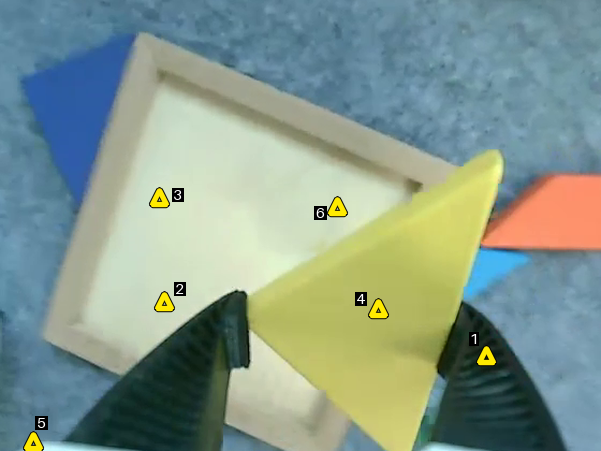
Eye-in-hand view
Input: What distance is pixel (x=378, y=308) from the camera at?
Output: 4.2 inches
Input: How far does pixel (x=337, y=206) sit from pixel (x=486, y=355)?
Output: 3.6 inches
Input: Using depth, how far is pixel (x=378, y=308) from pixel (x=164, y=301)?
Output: 4.3 inches
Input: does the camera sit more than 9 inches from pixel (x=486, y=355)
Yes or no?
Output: no
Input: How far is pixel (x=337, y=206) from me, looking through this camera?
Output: 7.0 inches
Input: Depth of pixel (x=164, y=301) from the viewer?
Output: 7.5 inches
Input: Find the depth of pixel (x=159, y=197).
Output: 7.3 inches
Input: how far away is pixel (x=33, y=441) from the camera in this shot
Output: 7.9 inches
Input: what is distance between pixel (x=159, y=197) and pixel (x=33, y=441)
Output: 4.5 inches
